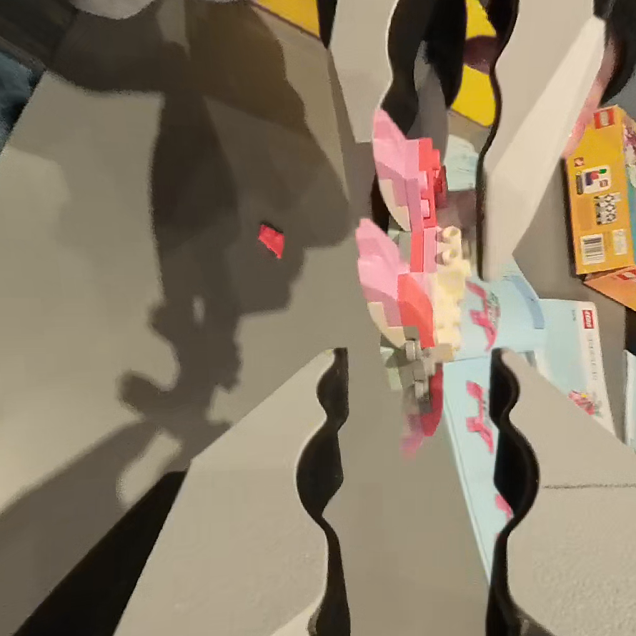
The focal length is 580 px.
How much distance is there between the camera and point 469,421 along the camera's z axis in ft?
1.42

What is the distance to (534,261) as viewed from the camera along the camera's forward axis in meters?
0.56

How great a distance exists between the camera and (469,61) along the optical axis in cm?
21.6

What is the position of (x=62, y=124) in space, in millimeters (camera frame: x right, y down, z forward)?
(-118, -89, 333)

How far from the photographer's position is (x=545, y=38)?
0.466 ft

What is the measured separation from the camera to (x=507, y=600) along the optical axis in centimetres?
6.5

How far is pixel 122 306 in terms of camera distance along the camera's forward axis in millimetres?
318

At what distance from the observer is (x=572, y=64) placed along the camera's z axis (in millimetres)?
139

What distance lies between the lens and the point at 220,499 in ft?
0.30

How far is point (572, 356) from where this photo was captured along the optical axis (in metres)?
0.54
